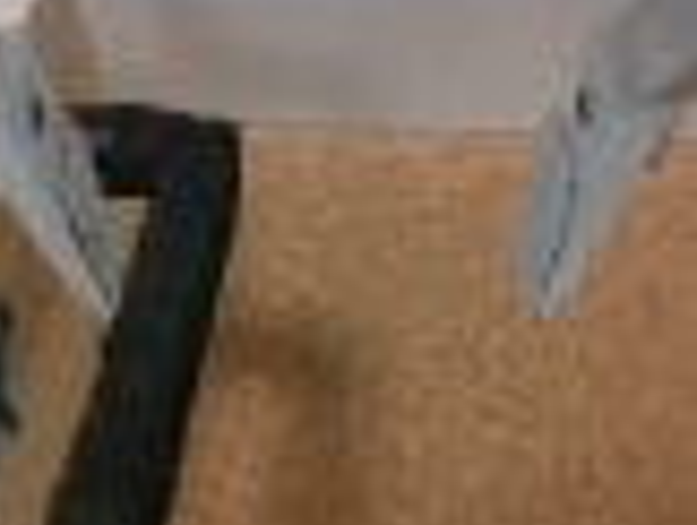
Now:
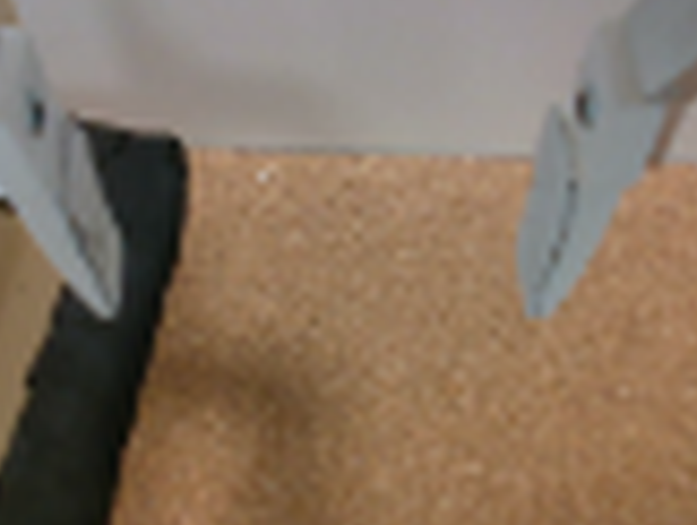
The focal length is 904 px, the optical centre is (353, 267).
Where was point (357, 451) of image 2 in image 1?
[389, 419]
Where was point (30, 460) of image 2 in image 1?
[103, 424]
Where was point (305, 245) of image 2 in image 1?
[341, 221]
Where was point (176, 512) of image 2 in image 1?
[220, 472]
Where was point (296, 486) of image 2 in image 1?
[333, 450]
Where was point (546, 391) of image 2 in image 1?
[570, 364]
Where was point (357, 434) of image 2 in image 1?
[389, 402]
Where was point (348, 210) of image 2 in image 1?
[383, 185]
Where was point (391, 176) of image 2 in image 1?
[424, 154]
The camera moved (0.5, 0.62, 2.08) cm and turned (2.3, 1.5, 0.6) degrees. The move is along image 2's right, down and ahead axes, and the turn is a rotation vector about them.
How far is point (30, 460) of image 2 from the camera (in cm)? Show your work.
Same point in image 1: (103, 424)
Lens distortion: small
Without the rotation = (103, 424) rotated by (-2.3, -1.5, -0.6) degrees = (77, 466)
Disparity in x = 77 - 30 = 47 px
Pixels from centre = 77 - 353 = -276 px
Depth = (focal length * move right - pixels from centre * move ahead) / disparity = (904 * 0.5 - (-276) * 2.08) / 47 = (452 - (-574.08)) / 47 = 1026.08 / 47 = 21.8 cm
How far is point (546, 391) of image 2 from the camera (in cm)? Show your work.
Same point in image 1: (570, 364)
Lens distortion: small
Without the rotation = (570, 364) rotated by (-2.3, -1.5, -0.6) degrees = (547, 398)
Disparity in y = 398 - 391 = 7 px, too small to triangulate
Depth ~ 42.0 cm
